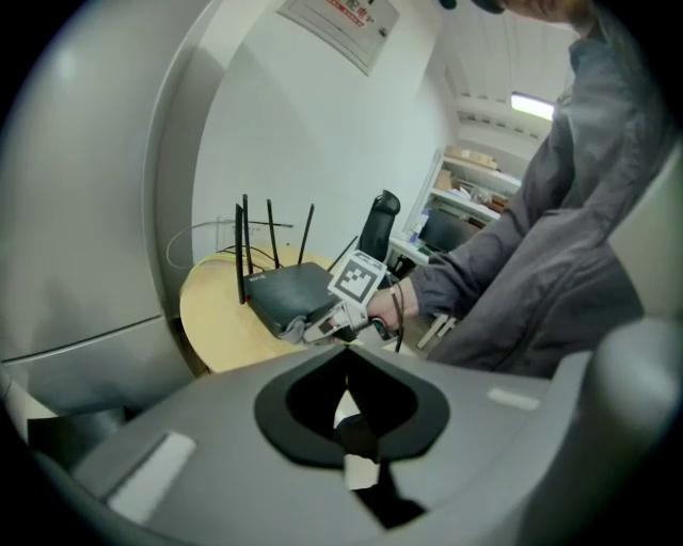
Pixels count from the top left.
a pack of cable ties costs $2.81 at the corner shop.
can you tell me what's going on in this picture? a person in a dark grey jacket is reaching toward a black router on a round table, holding a device with a black-and-white square marker on it.
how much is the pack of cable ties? $2.81
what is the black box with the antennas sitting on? it's sitting on a round, light yellow table.
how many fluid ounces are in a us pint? there are 16 us fluid ounces in a us pint.
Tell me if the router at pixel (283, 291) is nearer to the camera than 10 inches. no
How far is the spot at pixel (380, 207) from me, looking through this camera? About 45.0 inches.
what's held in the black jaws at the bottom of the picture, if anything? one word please nothing
